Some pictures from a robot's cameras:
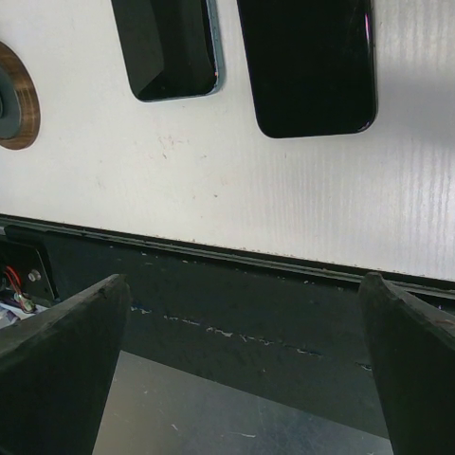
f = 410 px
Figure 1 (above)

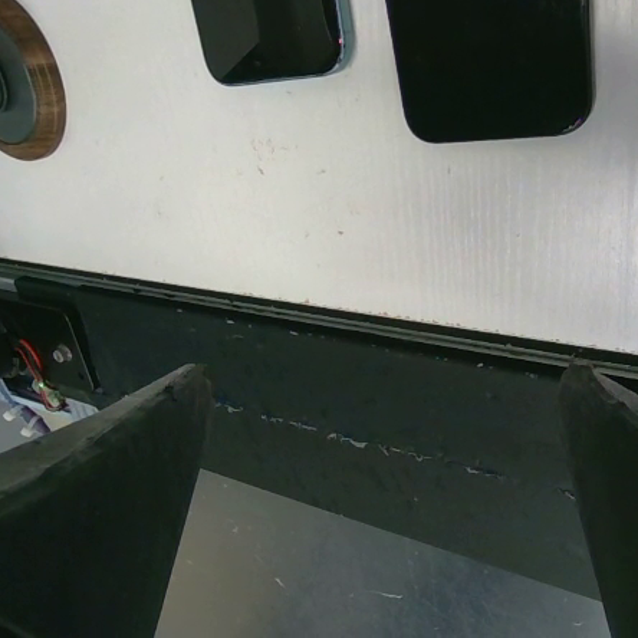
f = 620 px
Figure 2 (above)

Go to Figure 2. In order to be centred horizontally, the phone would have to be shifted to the left.
